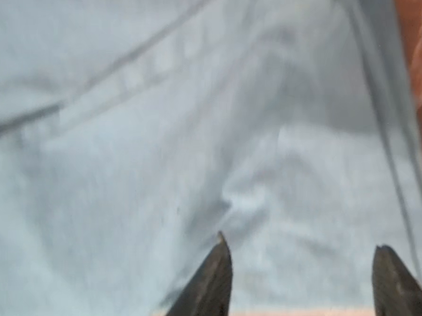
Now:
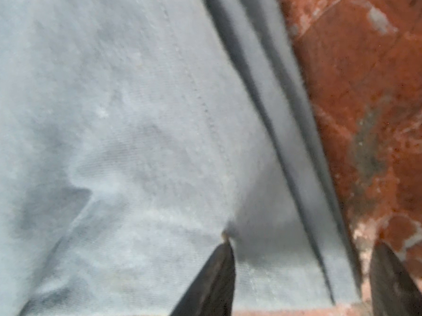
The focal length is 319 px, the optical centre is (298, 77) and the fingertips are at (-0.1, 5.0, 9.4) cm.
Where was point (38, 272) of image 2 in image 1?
[185, 267]
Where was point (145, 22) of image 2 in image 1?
[312, 86]
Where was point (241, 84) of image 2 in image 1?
[378, 133]
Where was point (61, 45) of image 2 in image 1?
[254, 96]
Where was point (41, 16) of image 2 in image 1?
[246, 77]
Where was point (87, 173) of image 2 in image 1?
[239, 190]
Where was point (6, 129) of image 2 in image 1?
[201, 152]
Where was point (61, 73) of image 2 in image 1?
[249, 115]
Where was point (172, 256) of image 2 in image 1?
[295, 262]
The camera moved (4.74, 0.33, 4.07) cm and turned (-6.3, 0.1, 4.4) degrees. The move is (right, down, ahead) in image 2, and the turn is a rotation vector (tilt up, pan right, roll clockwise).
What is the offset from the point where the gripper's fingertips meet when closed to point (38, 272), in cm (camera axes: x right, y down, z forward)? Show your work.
Match in image 1: (185, 267)
Lens distortion: small
With the camera's turn undone = (185, 267) rotated by (6.3, -0.1, -4.4) degrees = (204, 230)
Shift in x = 204 - 38 = 166 px
Pixels from centre = 204 - 298 = -94 px
Depth = (focal length * move right - pixels from centre * move ahead) / shift = (319 * 4.74 - (-94) * 4.07) / 166 = (1512.06 - (-382.58)) / 166 = 1894.64 / 166 = 11.4 cm
Right of the camera ≈ -9.3 cm
Down from the camera ≈ 6.5 cm
From the fingertips = (right, down, depth) - fingertips = (-9.3, 6.5, 11.4) - (-0.1, 5.0, 9.4) = (-9.2, 1.5, 2.0) cm
Is that point where the fingertips would close? no
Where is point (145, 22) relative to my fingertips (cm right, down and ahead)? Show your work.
Match in image 1: (312, 86)
Lens distortion: small
With the camera's turn undone = (312, 86) rotated by (6.3, -0.1, -4.4) degrees = (311, 50)
Shift in x = 311 - 145 = 166 px
Pixels from centre = 311 - 298 = 13 px
Depth = (focal length * move right - pixels from centre * move ahead) / shift = (319 * 4.74 - 13 * 4.07) / 166 = (1512.06 - 52.91) / 166 = 1459.15 / 166 = 8.8 cm
Right of the camera = (x - centre x) * depth / focal length = (145 - 298) * 8.8 / 319 = -4.2 cm
Down from the camera = (y - centre y) * depth / focal length = (22 - 77) * 8.8 / 319 = -1.5 cm
From the fingertips = (right, down, depth) - fingertips = (-4.2, -1.5, 8.8) - (-0.1, 5.0, 9.4) = (-4.1, -6.5, -0.6) cm
Is that point where the fingertips would close? no
